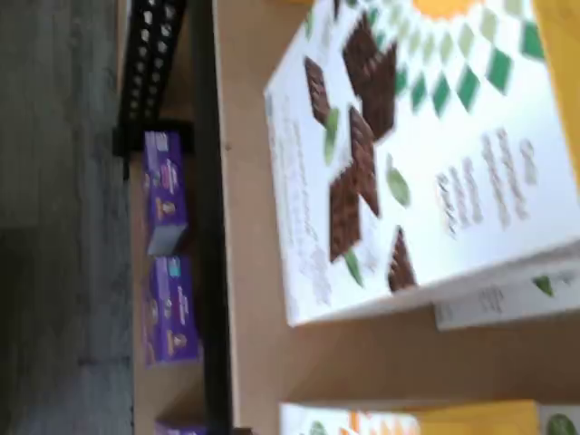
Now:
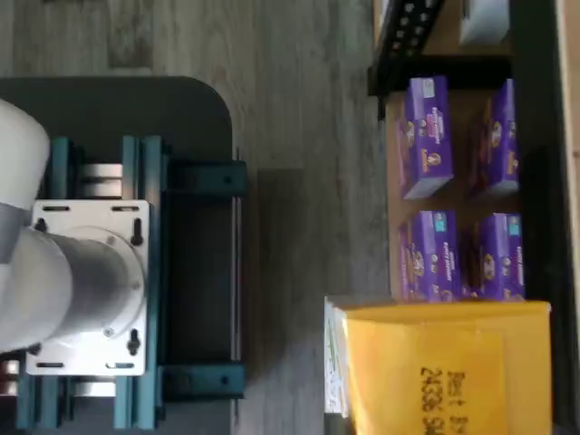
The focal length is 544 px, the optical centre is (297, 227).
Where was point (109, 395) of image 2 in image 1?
out of view
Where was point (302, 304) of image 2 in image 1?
[31, 376]
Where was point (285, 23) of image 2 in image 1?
[23, 78]
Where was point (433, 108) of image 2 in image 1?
[167, 160]
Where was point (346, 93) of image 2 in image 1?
[89, 153]
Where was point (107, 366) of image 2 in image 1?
out of view
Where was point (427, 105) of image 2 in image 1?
[161, 157]
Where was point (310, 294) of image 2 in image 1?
[42, 363]
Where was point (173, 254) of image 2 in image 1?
out of view
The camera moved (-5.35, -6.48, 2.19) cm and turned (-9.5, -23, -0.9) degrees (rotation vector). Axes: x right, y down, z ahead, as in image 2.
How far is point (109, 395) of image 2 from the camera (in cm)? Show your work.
In image 1: out of view, so can't triangulate
Depth ≈ 64.5 cm
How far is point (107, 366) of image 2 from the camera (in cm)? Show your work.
In image 1: out of view, so can't triangulate
Depth ≈ 60.2 cm
